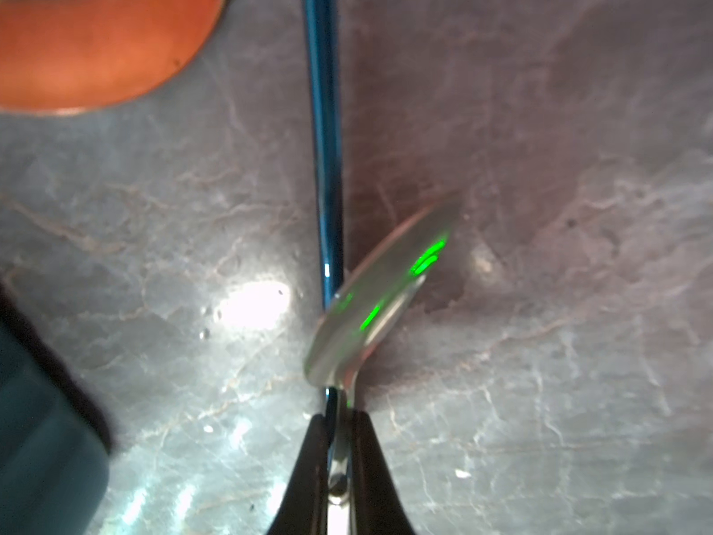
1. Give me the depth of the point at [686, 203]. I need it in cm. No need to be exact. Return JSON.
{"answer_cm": 7}
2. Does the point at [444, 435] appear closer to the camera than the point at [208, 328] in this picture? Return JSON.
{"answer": false}
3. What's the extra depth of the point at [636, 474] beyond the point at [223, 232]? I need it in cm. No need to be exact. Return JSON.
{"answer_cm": 4}
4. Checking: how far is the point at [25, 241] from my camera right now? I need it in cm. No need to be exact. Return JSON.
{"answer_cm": 7}
